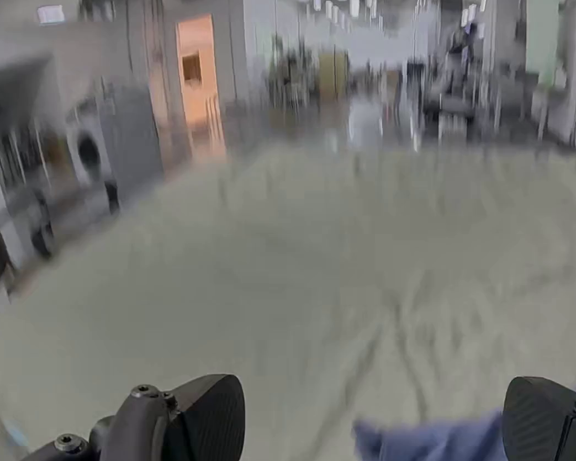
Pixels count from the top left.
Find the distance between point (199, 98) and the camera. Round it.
693cm
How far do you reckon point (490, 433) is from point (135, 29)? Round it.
840cm
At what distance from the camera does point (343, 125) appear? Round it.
438cm
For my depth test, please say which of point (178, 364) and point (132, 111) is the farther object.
point (132, 111)
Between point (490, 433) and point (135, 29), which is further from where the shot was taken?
point (135, 29)
